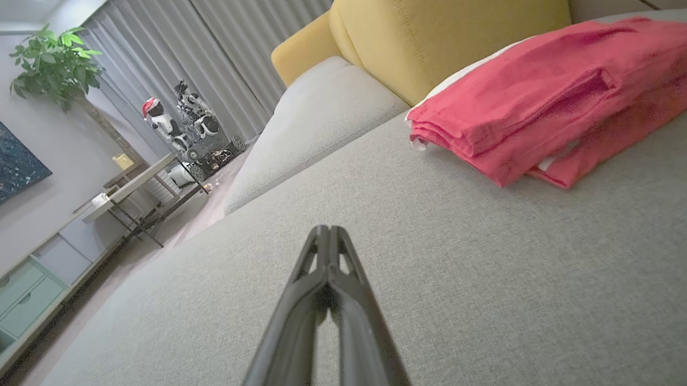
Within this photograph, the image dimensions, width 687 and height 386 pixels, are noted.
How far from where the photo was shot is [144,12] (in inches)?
129.97

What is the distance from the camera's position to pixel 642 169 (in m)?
0.20

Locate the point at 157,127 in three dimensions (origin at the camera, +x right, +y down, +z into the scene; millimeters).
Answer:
(-2173, -773, 3490)

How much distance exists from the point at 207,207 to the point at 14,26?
2952 mm

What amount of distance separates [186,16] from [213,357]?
407.4 cm

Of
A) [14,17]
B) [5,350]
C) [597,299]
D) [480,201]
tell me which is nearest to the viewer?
[597,299]

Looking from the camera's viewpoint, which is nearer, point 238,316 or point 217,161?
point 238,316

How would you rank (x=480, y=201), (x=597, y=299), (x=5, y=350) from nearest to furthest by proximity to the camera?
(x=597, y=299) < (x=480, y=201) < (x=5, y=350)

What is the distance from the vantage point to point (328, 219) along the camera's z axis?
1.104 ft

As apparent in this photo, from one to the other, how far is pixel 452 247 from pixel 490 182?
0.07m

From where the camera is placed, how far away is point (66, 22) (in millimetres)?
3241

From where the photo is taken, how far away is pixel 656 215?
0.18m

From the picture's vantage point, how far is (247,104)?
379.4 centimetres

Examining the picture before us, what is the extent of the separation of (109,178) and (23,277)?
1.57 meters

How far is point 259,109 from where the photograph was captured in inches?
150.66

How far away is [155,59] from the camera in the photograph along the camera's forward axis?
350.3 centimetres

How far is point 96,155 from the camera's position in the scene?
3.01 metres

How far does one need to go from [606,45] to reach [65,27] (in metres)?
4.84

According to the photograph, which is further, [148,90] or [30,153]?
[148,90]

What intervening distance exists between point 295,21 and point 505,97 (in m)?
3.77

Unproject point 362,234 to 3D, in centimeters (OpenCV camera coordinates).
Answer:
(1.7, 3.9, 28.8)

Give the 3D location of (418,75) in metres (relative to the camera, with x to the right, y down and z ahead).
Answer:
(0.154, -0.244, 0.659)
